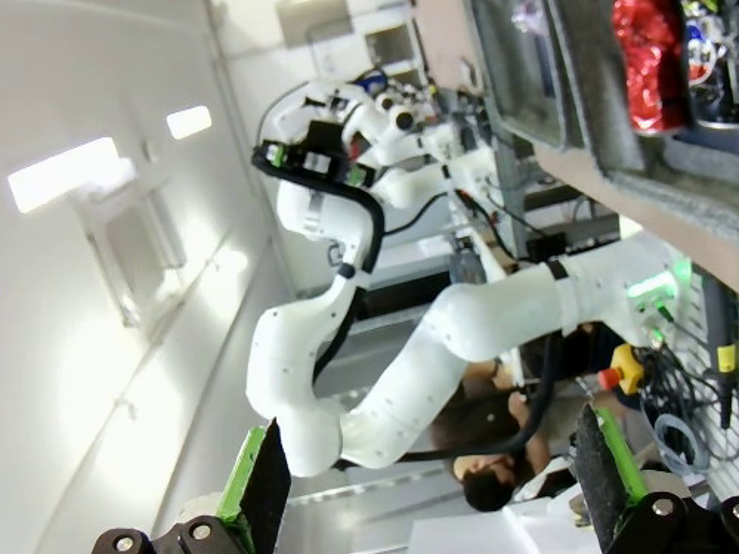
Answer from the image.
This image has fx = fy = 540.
The surface at 6,216 vs the surface at 597,144: how much deeper into the scene is the first?
[1] 0.7 m
[2] 1.3 m
[3] 4.1 m
[4] 2.3 m
=> [2]
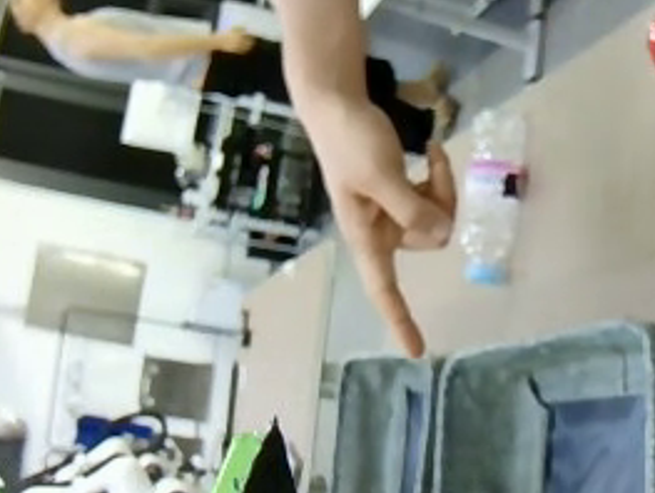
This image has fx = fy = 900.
The surface at 222,78 vs the surface at 384,407: how much deeper into the scene is the first?
[1] 1.3 m
[2] 2.0 m
=> [2]
